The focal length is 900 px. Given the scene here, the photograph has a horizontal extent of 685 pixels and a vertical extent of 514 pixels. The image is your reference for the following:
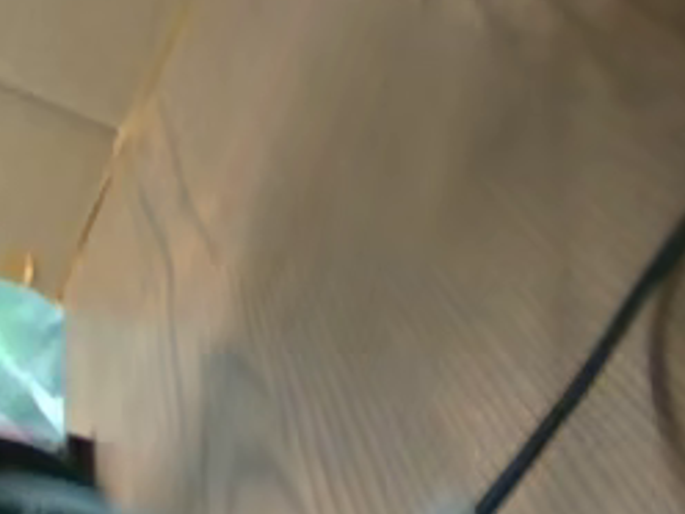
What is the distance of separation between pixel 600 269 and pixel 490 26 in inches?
5.19

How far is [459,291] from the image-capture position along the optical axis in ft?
1.01

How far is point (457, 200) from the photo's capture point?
12.98 inches

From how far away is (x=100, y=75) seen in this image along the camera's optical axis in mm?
906

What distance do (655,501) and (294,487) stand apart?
17.8cm

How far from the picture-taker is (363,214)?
390mm

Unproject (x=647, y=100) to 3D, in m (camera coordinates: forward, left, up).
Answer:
(0.263, -0.081, 0.042)

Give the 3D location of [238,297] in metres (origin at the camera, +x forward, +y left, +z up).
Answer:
(0.490, 0.058, -0.022)

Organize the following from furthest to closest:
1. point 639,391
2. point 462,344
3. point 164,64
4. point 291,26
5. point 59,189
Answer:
point 59,189, point 164,64, point 291,26, point 462,344, point 639,391

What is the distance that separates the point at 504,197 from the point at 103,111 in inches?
27.55

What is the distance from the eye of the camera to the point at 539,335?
0.871 ft

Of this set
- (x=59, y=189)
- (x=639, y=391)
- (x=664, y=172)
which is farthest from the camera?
(x=59, y=189)

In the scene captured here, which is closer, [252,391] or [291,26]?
[252,391]

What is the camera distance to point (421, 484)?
0.29m

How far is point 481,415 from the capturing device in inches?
10.83

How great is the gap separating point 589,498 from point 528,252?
82 mm

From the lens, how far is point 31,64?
87.9cm

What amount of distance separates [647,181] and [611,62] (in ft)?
0.16

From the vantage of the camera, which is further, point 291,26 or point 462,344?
point 291,26

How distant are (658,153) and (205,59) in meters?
0.54

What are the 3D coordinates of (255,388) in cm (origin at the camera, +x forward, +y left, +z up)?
(42.8, 4.3, -6.3)

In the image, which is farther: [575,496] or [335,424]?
[335,424]

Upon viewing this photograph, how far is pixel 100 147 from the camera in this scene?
0.94 meters
